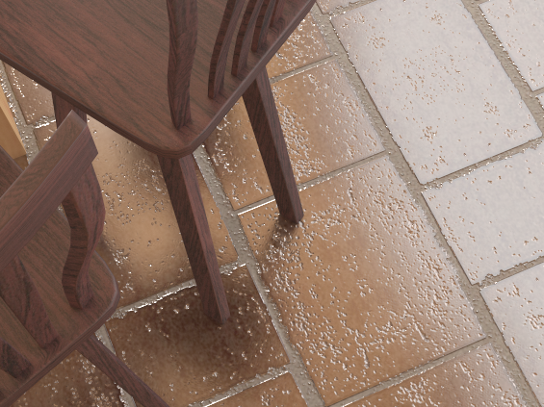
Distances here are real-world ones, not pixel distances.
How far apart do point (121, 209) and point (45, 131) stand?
294 mm

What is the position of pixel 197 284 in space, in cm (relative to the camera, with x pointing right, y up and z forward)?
(-16, -17, 182)

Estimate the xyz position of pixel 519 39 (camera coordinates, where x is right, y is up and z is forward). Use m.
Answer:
(0.64, 0.42, 2.26)

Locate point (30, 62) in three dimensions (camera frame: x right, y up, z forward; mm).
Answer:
(-344, 201, 1220)

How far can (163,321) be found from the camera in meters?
1.95

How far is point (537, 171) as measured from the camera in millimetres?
2113

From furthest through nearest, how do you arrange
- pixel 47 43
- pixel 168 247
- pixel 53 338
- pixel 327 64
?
pixel 327 64 > pixel 168 247 > pixel 47 43 > pixel 53 338

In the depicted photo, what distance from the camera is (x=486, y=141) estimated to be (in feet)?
7.03

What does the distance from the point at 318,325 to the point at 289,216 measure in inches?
10.6

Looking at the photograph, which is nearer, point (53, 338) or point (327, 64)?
point (53, 338)

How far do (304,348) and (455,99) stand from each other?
2.48 feet

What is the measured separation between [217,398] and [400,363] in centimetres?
42

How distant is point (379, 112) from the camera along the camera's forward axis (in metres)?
2.17

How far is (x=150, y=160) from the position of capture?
2113 millimetres

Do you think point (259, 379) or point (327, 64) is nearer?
point (259, 379)

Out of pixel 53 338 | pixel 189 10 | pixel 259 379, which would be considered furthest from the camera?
pixel 259 379

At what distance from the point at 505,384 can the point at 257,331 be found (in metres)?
0.57

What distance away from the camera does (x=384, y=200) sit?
208 cm

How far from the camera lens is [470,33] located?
227 cm

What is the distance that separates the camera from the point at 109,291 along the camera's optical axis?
1083 millimetres

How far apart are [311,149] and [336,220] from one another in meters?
0.20

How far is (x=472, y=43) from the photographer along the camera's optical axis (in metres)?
2.26

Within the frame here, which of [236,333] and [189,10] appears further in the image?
[236,333]
